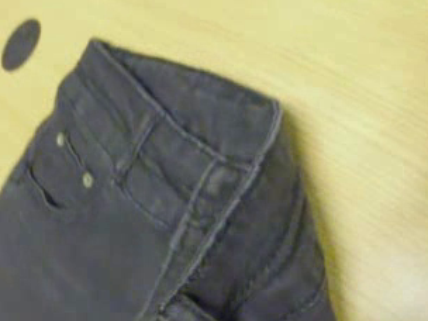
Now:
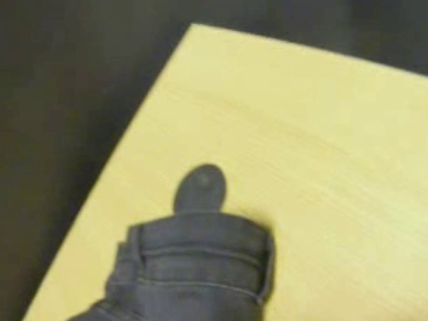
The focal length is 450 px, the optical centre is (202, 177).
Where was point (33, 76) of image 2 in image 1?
out of view
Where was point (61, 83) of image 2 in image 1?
out of view
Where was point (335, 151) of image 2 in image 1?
[108, 0]
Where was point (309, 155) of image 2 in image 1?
[90, 7]
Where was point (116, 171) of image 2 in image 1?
out of view
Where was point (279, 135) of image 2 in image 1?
out of view
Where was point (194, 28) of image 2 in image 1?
out of view
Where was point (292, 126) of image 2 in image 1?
out of view
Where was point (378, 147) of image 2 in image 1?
out of view
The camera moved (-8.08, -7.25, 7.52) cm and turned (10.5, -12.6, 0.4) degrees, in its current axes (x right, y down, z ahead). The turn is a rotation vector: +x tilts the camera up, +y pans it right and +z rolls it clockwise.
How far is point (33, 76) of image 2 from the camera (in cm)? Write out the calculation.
Same point in image 1: out of view, so can't triangulate
Depth ≈ 38.0 cm
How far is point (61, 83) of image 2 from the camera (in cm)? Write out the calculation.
Same point in image 1: out of view, so can't triangulate
Depth ≈ 40.4 cm
